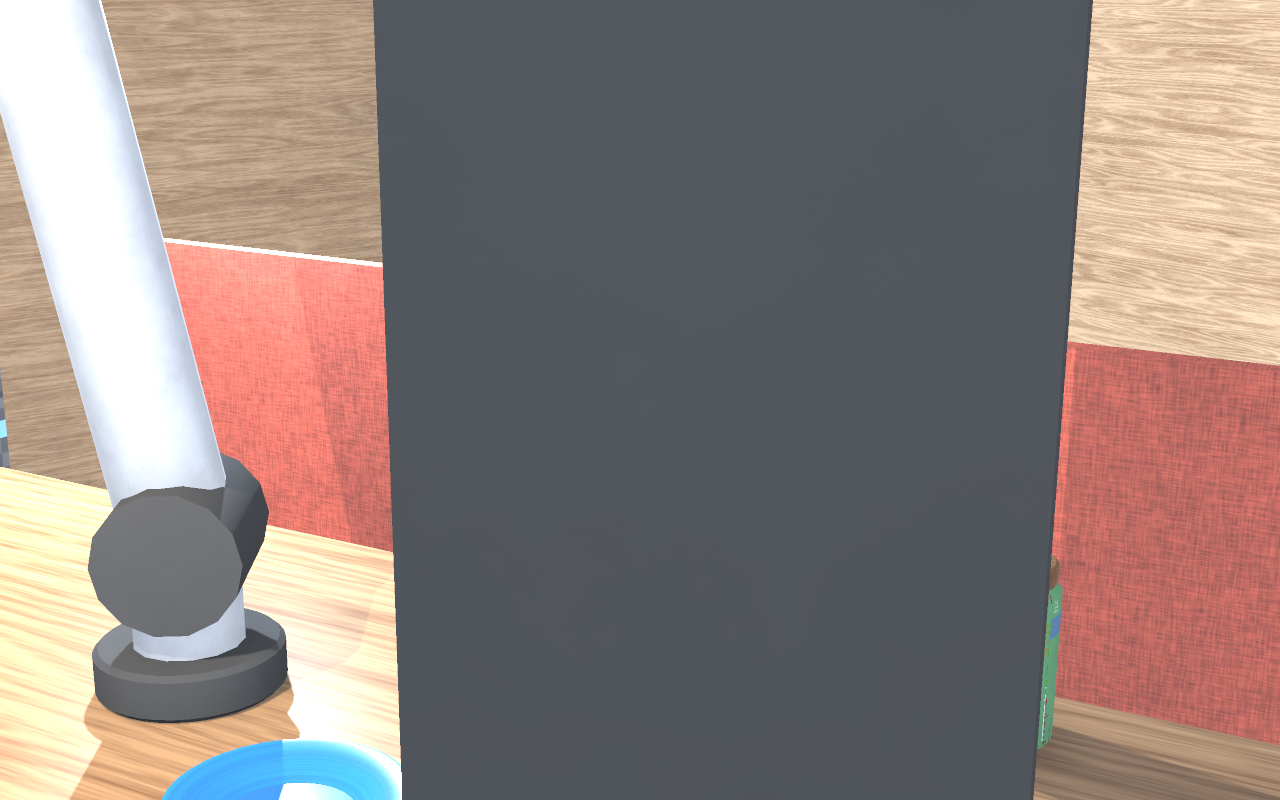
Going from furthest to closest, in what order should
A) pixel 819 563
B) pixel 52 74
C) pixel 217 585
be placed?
pixel 217 585 > pixel 52 74 > pixel 819 563

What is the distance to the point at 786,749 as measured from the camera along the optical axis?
2.368 feet

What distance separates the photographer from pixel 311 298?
5.514 ft

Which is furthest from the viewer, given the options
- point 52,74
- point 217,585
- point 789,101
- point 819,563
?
point 217,585

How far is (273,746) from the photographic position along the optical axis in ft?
3.45

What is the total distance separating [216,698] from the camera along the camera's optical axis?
1.12 metres

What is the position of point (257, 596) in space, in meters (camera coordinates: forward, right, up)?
(1.344, -0.314, -0.161)

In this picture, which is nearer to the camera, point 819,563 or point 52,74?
point 819,563

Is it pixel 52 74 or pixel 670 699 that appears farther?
pixel 52 74

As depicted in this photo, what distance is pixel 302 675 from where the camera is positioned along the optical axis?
1.20 meters

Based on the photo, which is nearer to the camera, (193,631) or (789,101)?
(789,101)

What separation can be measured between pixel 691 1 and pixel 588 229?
9.9cm

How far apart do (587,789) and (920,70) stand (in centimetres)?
34.2

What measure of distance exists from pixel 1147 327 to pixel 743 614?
11.297 feet

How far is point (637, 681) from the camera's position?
71.5 cm

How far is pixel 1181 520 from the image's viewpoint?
4.238 feet

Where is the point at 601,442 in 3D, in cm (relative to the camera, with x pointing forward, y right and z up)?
(68.7, -1.6, -1.8)

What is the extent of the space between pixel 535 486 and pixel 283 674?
0.55 m

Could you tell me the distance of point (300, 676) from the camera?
1195 mm

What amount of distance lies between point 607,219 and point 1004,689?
0.27 m

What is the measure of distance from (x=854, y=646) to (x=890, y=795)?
0.241ft

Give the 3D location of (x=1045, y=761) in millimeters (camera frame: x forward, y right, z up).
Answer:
(1074, 266, -237)

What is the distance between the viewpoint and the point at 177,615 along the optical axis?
1.11 m
